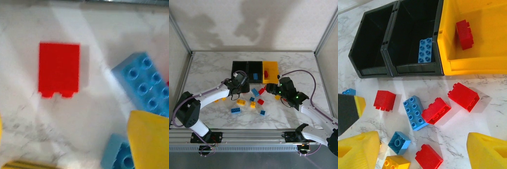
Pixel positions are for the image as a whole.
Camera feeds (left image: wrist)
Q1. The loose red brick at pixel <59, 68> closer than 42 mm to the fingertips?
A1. no

